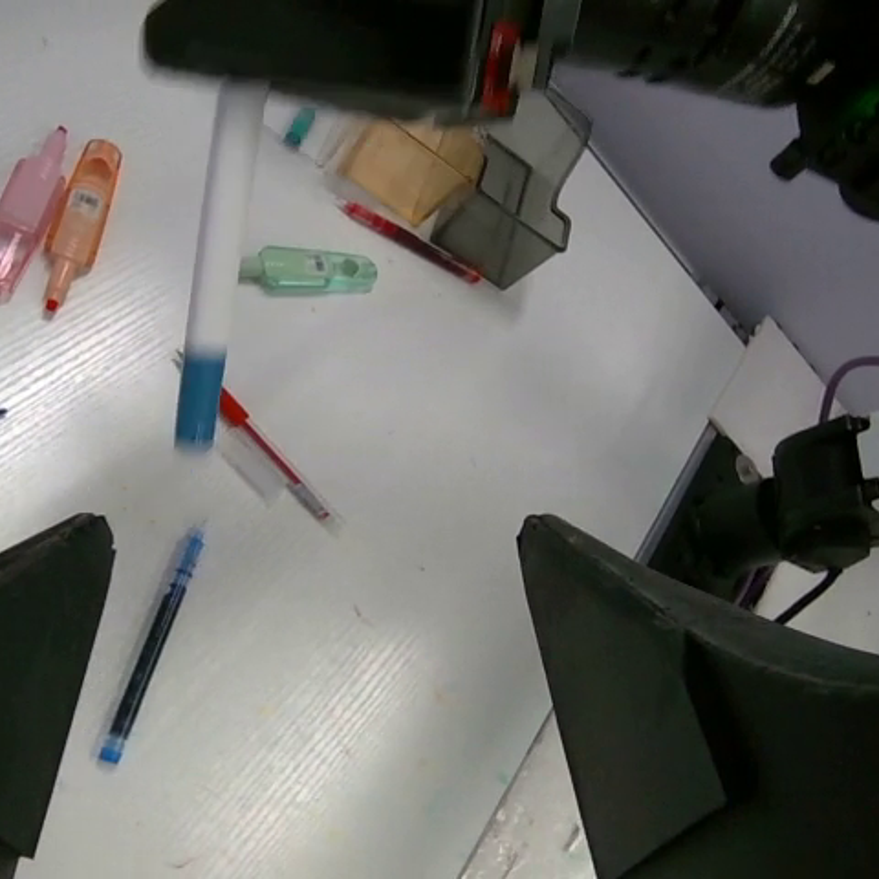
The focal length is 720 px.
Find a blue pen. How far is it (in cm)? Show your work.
Pixel: (193, 544)
Opposite edges: (107, 763), (199, 527)
Span in the image = sqrt((199 - 107)^2 + (763 - 527)^2) = 253 px
Physical span ≈ 11.7 cm
Distance = focal length * physical span / span in the image = 720 * 11.7 / 253 = 33.3 cm
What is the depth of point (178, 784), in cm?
33.1
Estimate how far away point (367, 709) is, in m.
0.388
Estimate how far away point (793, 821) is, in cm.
6.3
